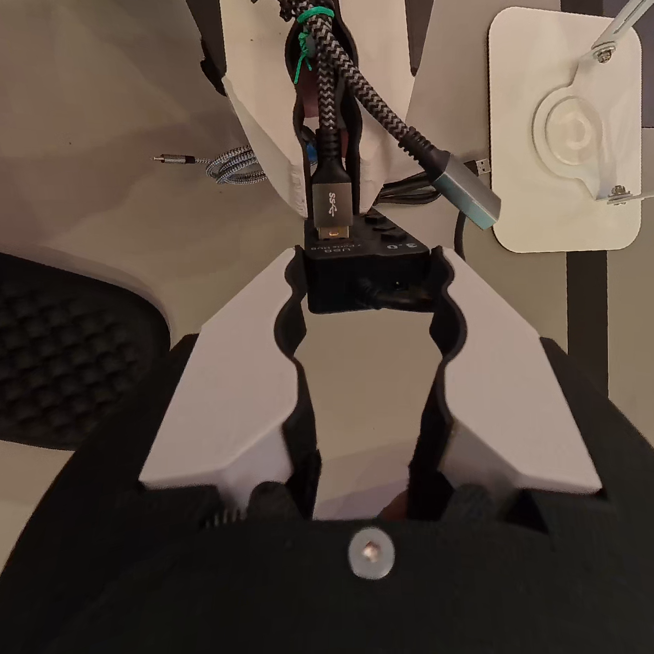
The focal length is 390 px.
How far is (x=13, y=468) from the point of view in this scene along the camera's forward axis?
336mm

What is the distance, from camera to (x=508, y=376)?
0.08 meters

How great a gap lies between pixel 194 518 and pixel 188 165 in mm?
311

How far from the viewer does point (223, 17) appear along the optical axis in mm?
128

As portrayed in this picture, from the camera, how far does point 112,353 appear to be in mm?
313

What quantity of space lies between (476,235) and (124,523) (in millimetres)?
351

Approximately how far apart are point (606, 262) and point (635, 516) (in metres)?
0.40

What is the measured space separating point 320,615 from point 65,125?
1.215 feet

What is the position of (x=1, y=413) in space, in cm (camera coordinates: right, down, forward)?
(-22.7, 5.7, 31.1)

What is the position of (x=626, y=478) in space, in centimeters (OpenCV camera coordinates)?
(4.9, 2.4, 6.1)

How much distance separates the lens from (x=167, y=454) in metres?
0.07

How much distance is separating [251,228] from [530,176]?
26.4 centimetres

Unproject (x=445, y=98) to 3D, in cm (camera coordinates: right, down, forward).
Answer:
(10.8, -21.0, 32.3)

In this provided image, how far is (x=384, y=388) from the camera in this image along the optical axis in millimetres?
359

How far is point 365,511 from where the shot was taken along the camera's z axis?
375mm

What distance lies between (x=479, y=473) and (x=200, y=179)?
316mm

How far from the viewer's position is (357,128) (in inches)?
5.38

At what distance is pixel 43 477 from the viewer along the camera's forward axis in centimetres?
34.0
